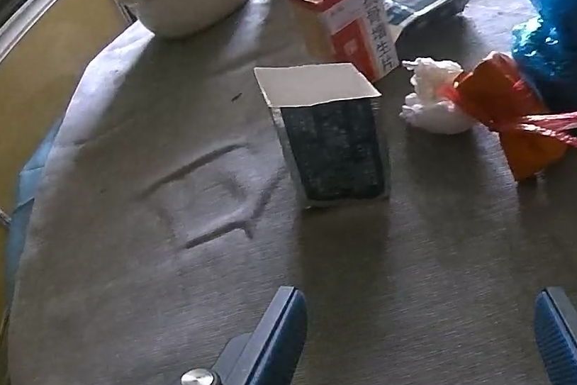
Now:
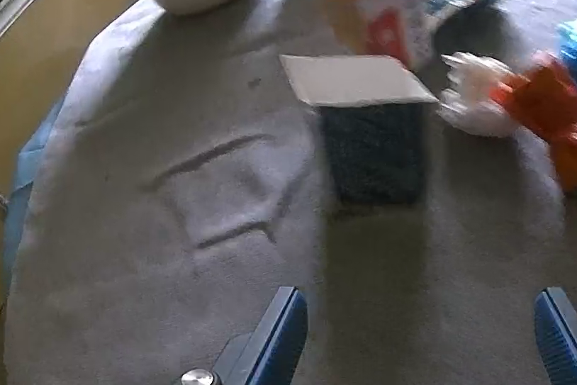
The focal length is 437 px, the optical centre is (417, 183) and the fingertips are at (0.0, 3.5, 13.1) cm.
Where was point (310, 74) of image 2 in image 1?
[274, 82]
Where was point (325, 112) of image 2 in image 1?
[287, 117]
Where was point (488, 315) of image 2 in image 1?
[449, 298]
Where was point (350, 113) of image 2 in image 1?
[313, 117]
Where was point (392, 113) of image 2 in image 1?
[350, 115]
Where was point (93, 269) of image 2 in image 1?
[90, 273]
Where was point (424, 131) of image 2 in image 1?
[383, 130]
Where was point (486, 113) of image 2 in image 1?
[441, 110]
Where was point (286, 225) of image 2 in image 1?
[263, 223]
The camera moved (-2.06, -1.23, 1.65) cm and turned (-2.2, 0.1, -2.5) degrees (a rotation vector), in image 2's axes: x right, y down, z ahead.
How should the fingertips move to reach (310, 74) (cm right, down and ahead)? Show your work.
Same point in image 1: (274, 82)
Lens distortion: too large to triangulate
Depth ≈ 19.3 cm
Right of the camera ≈ -4.9 cm
Down from the camera ≈ -5.0 cm
From the fingertips = (right, down, depth) - fingertips = (-4.9, -5.0, 19.3) - (0.0, 3.5, 13.1) = (-4.9, -8.5, 6.2) cm
Is that point where the fingertips would close? no
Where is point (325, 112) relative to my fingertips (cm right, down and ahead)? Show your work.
Same point in image 1: (287, 117)
Lens distortion: too large to triangulate
Depth ≈ 18.0 cm
Right of the camera = (x - centre x) * depth / focal length = (325 - 417) * 18.0 / 437 = -3.8 cm
Down from the camera = (y - centre y) * depth / focal length = (112 - 183) * 18.0 / 437 = -2.9 cm
From the fingertips = (right, down, depth) - fingertips = (-3.8, -2.9, 18.0) - (0.0, 3.5, 13.1) = (-3.8, -6.4, 4.9) cm
Is that point where the fingertips would close? no
